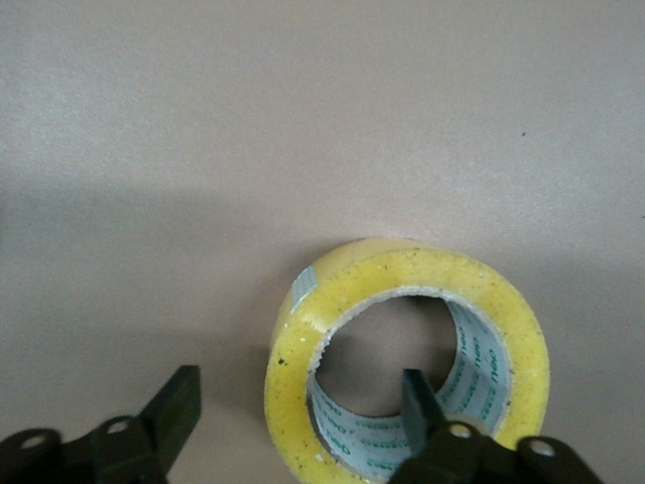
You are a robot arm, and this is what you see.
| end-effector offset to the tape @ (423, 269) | right by 4.6 cm, up by 5.6 cm and back by 1.8 cm |
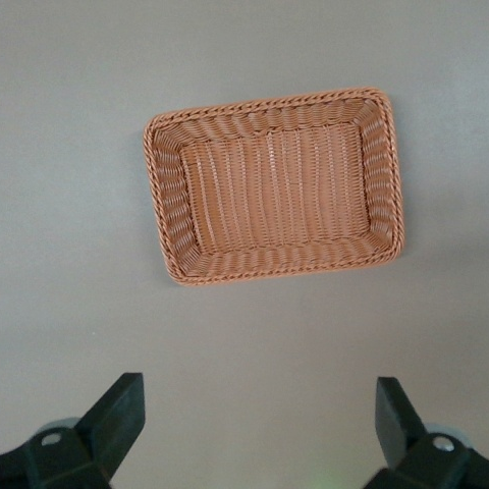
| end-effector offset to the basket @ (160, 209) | left by 16.7 cm, up by 8.3 cm and forward by 40.3 cm |
